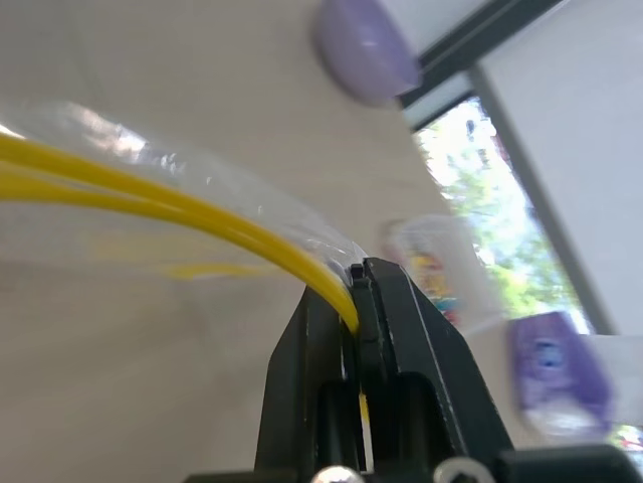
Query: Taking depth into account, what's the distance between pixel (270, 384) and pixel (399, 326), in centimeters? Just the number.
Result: 2
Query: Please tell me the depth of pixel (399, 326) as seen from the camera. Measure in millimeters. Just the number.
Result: 67
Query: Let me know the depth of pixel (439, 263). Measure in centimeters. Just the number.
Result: 38
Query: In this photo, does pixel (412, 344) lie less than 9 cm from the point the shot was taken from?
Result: Yes
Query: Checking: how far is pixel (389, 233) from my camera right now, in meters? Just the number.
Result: 0.36
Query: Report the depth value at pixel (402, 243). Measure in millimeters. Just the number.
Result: 337
